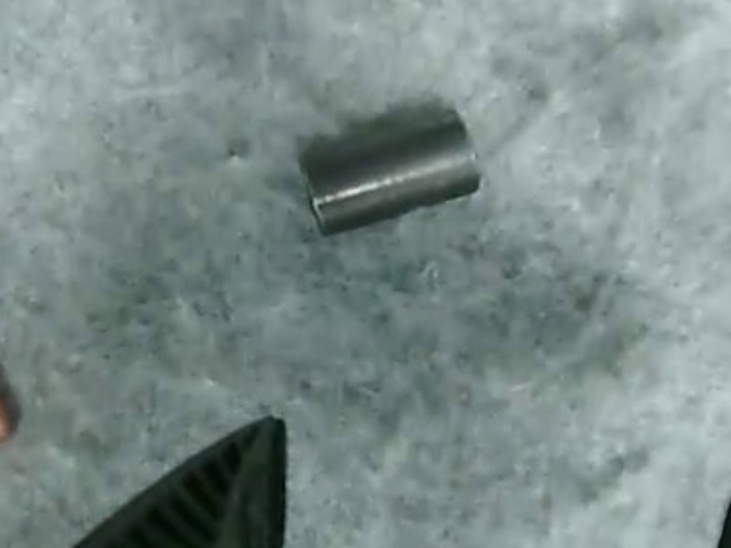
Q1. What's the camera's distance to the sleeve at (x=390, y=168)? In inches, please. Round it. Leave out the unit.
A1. 6

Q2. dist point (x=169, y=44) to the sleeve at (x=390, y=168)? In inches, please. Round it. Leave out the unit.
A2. 2

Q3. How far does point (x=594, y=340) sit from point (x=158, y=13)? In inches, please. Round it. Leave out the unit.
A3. 5

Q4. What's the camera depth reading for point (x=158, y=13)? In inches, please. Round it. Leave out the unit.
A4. 7

